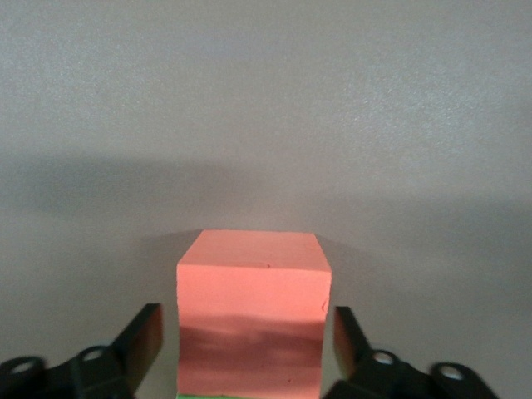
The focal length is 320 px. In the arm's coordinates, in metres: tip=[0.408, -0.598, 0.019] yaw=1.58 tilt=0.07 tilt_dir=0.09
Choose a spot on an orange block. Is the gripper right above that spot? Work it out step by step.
Orange block: at (253, 288)
Going straight down, the gripper lands at: (248, 324)
Gap right in the picture ≈ 0.005 m
Gap up in the picture ≈ 0.035 m
Picture right, in the arm's axes = (cos(yaw), sin(yaw)) = (cos(1.58), sin(1.58)) = (-0.009, 1.000)
Picture up, in the arm's axes = (-sin(yaw), cos(yaw)) = (-1.000, -0.009)
Move = gap right · picture right + gap up · picture up = 0.005 · (-0.009, 1.000) + 0.035 · (-1.000, -0.009) = (-0.035, 0.005) m
New position = tip + move = (0.408, -0.598) + (-0.035, 0.005) = (0.373, -0.593) m
Length of the move = √((-0.035)² + 0.005²) = 0.035 m
Lined up (within 0.02 m)? 0.035 ≥ 0.02, so no
